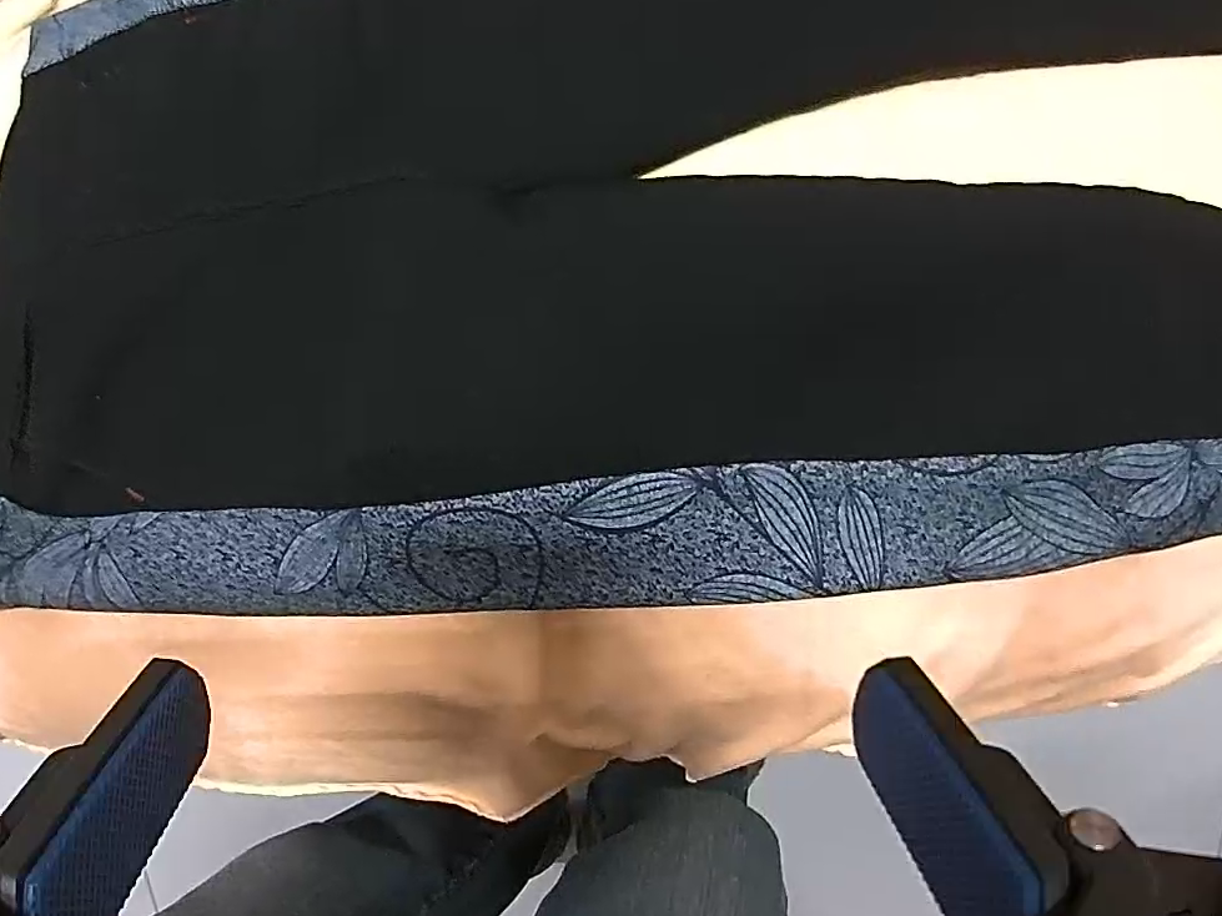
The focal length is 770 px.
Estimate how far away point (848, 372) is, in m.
0.280
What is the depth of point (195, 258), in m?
0.323
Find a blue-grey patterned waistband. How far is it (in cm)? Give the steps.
Position in the image: (744, 533)
Edge pixels: (682, 469), (688, 603)
Size in pixels = √((688 - 682)² + (603 - 469)²) = 134 px
Real size ≈ 5.2 cm
Distance = focal length · real size / size in pixels = 770 · 5.2 / 134 = 29.9 cm
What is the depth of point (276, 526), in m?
0.297
